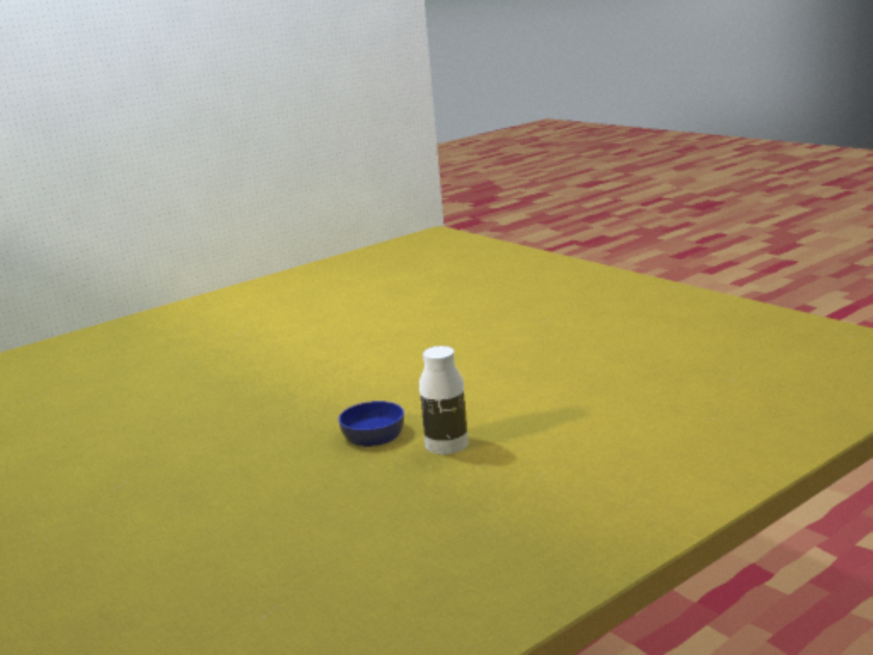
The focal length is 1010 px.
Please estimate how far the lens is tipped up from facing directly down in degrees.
70

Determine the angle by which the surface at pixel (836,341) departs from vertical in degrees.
90

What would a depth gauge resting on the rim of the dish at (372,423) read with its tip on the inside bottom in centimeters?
1.7

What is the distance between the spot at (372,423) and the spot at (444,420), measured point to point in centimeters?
11.2

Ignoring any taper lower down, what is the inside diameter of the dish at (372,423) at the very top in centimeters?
6.7

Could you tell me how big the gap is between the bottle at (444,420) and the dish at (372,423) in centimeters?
2.9

